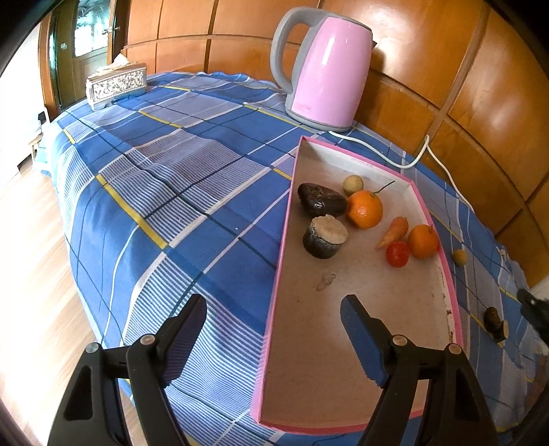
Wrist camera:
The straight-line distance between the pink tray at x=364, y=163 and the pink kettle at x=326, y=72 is 19 cm.
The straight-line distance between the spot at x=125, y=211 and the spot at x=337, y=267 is 21 cm.
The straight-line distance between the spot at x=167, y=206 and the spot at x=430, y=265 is 30 cm.
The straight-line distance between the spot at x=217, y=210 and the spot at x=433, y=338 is 26 cm.
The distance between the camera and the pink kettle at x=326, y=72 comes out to 27 cm.
